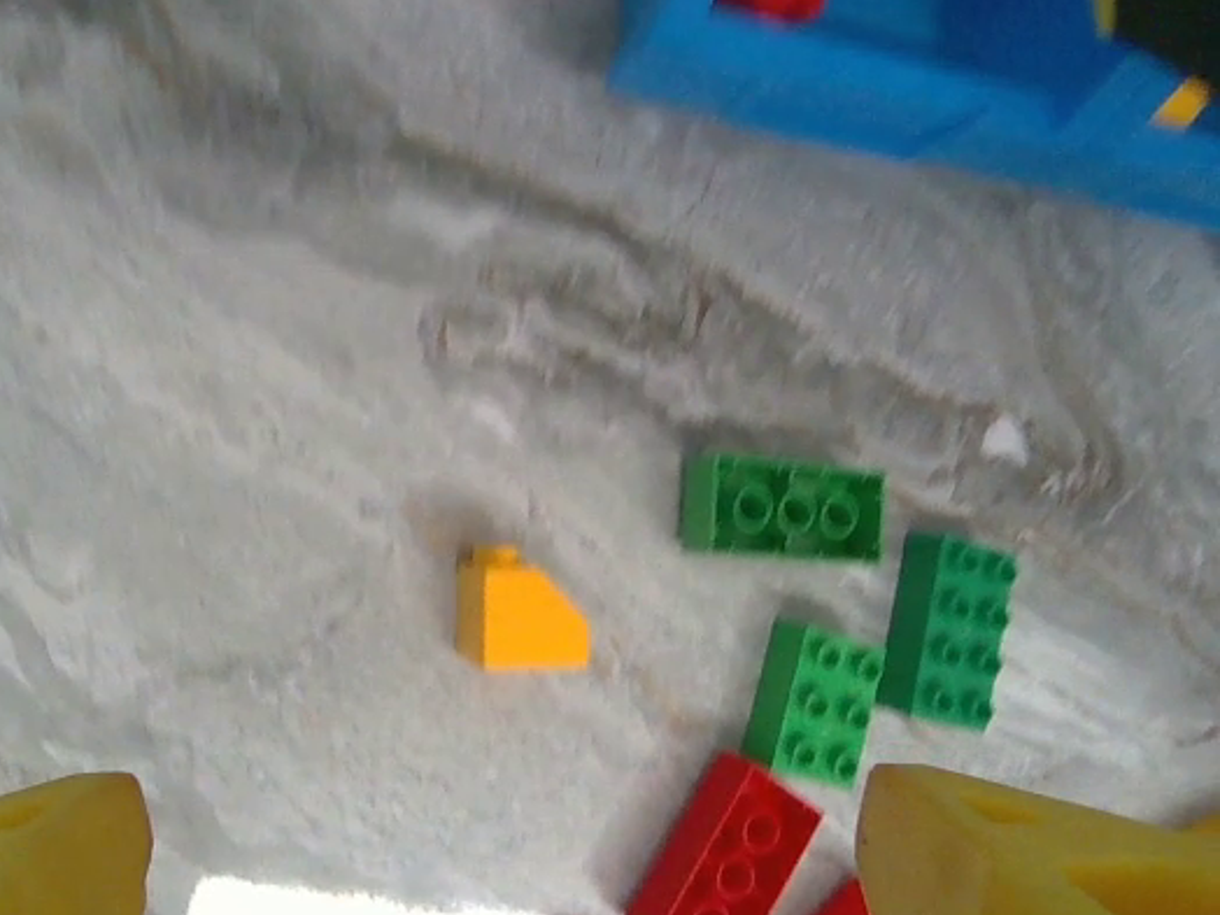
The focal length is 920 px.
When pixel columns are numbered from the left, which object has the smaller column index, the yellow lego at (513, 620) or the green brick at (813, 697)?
The yellow lego
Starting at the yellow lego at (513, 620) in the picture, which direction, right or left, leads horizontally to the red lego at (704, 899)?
Right
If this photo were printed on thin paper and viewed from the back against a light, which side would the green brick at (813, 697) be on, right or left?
Left
